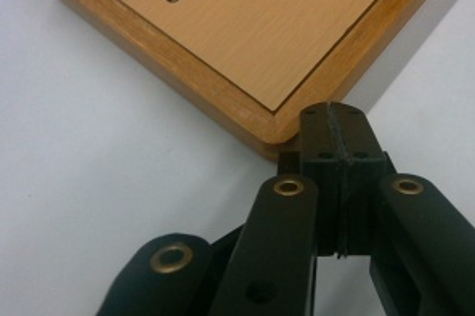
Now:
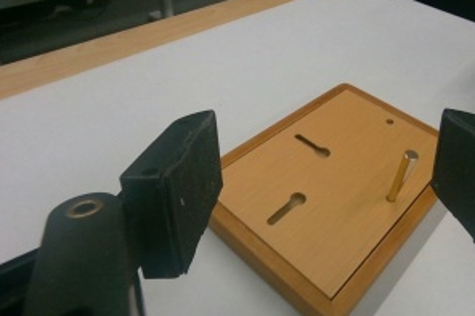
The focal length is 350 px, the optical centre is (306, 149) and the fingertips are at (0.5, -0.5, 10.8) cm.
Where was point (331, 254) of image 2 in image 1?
[275, 41]
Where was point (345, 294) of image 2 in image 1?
[297, 102]
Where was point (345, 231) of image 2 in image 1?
[302, 3]
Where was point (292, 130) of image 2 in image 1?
out of view
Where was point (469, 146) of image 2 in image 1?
out of view
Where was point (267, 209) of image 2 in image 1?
out of view
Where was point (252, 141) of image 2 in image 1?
out of view
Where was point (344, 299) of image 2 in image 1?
[294, 109]
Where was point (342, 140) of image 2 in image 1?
out of view
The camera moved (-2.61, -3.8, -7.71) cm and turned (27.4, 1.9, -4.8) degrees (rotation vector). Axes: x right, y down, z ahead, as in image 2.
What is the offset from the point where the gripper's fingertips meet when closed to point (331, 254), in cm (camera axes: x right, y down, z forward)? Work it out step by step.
Same point in image 1: (275, 41)
Lens distortion: small
With the camera's turn undone = (275, 41) rotated by (-27.4, -1.9, 4.8) degrees = (266, 209)
Shift in x = 266 − 331 = -65 px
Pixels from centre = 266 − 306 = -40 px
Depth = (focal length × move right − pixels from centre × move ahead) ÷ shift = (350 × (-2.61) − (-40) × (-7.71)) ÷ (-65) = (-913.5 − 308.4) ÷ (-65) = -1221.9 ÷ (-65) = 18.8 cm
Right of the camera = (x − centre x) × depth ÷ focal length = (331 − 306) × 18.8 ÷ 350 = 1.3 cm
Down from the camera = (y − centre y) × depth ÷ focal length = (254 − 149) × 18.8 ÷ 350 = 5.6 cm
Offset = (right, down, depth) − fingertips = (1.3, 5.6, 18.8) − (0.5, -0.5, 10.8) = (0.8, 6.1, 8.0) cm
Would closing now pinch that exact spot? no
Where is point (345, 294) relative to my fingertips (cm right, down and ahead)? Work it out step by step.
Same point in image 1: (297, 102)
Lens distortion: small
With the camera's turn undone = (297, 102) rotated by (-27.4, -1.9, 4.8) degrees = (281, 273)
Shift in x = 281 − 345 = -64 px
Pixels from centre = 281 − 306 = -25 px
Depth = (focal length × move right − pixels from centre × move ahead) ÷ shift = (350 × (-2.61) − (-25) × (-7.71)) ÷ (-64) = (-913.5 − 192.75) ÷ (-64) = -1106.25 ÷ (-64) = 17.3 cm
Right of the camera = (x − centre x) × depth ÷ focal length = (345 − 306) × 17.3 ÷ 350 = 1.9 cm
Down from the camera = (y − centre y) × depth ÷ focal length = (294 − 149) × 17.3 ÷ 350 = 7.2 cm
Offset = (right, down, depth) − fingertips = (1.9, 7.2, 17.3) − (0.5, -0.5, 10.8) = (1.4, 7.7, 6.5) cm
Would closing now pinch that exact spot? no
